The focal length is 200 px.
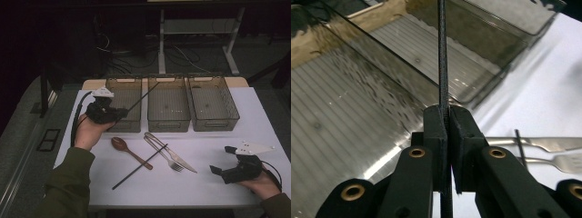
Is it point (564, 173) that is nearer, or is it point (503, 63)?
point (564, 173)

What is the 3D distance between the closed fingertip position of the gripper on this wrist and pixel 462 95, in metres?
0.193

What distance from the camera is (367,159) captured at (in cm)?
22.4

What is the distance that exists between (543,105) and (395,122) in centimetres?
22.8

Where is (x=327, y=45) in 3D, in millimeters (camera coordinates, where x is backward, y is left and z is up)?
(-269, 155, 90)

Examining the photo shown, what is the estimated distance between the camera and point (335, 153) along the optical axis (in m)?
0.223

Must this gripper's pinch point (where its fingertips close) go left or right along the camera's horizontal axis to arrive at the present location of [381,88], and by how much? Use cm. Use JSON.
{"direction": "left", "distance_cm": 6.9}

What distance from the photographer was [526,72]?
354mm

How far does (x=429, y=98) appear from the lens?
8.94 inches

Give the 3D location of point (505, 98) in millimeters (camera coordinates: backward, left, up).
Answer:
(-312, -106, 16)

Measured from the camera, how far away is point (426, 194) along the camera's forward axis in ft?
0.170

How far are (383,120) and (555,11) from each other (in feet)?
1.160

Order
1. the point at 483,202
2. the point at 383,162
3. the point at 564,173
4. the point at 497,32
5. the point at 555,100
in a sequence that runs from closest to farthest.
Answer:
the point at 483,202, the point at 383,162, the point at 564,173, the point at 497,32, the point at 555,100

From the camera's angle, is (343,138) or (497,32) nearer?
(343,138)

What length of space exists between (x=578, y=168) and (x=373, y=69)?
0.285 m

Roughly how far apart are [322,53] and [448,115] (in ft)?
0.943

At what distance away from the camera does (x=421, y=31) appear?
37.7 cm

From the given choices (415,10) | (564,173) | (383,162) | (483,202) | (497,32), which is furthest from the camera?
(415,10)

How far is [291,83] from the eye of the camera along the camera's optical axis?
26.7 centimetres

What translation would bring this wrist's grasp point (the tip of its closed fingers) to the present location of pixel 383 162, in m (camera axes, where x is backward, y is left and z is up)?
(-0.111, 0.066, -0.054)

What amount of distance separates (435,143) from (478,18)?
0.903 feet

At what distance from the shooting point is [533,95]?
1.063 ft

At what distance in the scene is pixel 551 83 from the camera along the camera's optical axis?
34.6cm

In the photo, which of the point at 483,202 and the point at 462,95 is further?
the point at 462,95

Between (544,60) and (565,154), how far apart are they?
0.622 feet

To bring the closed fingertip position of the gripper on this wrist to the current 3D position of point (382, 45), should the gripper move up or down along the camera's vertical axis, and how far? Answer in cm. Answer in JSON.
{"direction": "up", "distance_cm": 8.2}

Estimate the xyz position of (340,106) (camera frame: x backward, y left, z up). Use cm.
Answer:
(-25.8, 12.9, 0.3)
